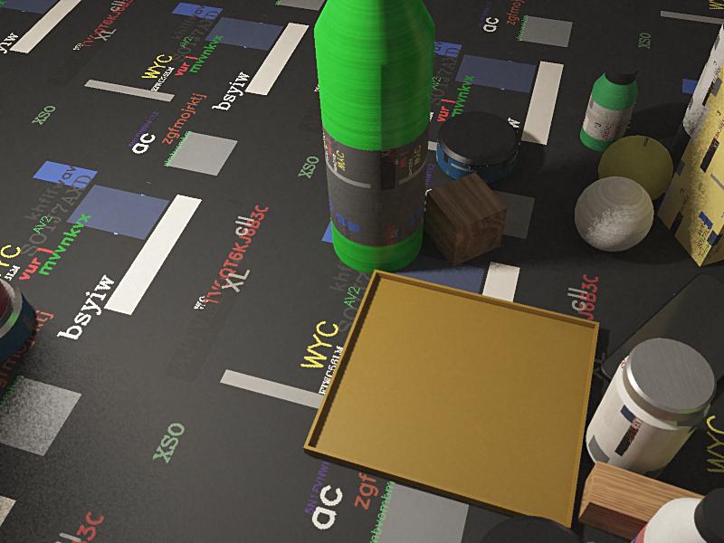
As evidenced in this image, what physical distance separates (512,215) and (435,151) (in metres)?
0.121

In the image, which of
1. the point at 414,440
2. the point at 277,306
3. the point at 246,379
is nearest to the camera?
the point at 414,440

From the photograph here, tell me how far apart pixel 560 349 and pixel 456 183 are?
18.1 cm

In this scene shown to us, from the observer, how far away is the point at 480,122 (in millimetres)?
744

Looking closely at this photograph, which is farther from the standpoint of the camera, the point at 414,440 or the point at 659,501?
the point at 414,440

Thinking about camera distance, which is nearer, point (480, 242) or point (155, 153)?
point (480, 242)

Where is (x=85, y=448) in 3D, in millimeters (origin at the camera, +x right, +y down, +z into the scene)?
(-222, 142, 562)

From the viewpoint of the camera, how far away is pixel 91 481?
1.787ft

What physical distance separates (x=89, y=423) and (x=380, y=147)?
327 mm

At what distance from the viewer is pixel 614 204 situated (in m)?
0.624

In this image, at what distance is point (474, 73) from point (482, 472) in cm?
50.8

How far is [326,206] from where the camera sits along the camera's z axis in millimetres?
721

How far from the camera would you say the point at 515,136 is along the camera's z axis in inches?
28.69

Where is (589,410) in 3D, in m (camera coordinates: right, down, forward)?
(0.186, 0.113, 0.571)

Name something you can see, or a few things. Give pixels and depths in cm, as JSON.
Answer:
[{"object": "can", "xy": [477, 147], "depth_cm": 72.0}, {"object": "jar", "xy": [652, 406], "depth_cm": 44.8}, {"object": "bottle", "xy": [610, 104], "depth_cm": 71.5}, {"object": "tray", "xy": [461, 396], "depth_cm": 57.9}]

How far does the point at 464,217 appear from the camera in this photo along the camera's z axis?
0.634 m

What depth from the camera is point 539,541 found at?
0.401 meters

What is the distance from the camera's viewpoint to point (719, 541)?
36.0 cm
